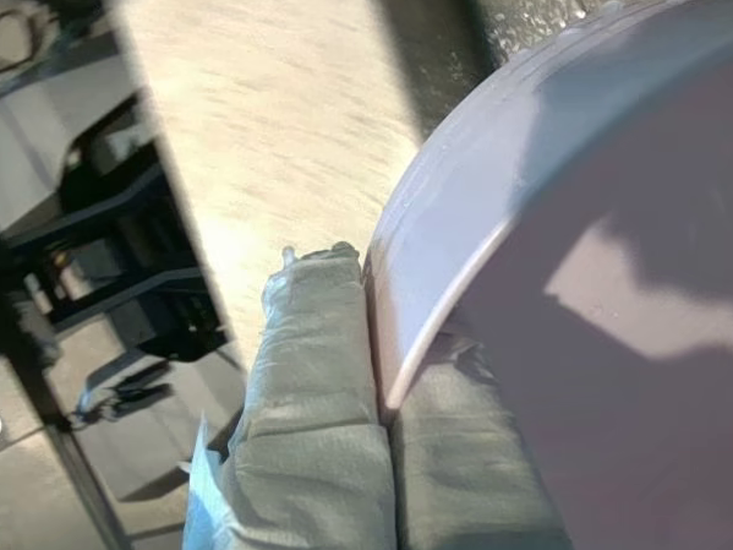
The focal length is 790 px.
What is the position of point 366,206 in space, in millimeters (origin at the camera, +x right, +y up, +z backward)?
(-1, 25, -300)

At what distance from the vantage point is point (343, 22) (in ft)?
0.957

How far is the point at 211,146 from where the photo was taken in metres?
0.310

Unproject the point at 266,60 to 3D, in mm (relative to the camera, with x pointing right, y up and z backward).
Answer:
(-39, 81, -301)

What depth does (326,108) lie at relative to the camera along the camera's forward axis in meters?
0.298

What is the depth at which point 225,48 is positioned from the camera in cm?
30.4

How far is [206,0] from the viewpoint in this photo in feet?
0.994

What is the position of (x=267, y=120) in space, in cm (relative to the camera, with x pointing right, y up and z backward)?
(-3.9, 5.9, -30.4)

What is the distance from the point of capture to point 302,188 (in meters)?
0.305

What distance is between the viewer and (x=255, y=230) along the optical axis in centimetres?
31.2

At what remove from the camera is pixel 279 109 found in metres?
0.302

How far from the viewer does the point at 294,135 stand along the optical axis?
0.302 m

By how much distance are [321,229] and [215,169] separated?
0.049 m
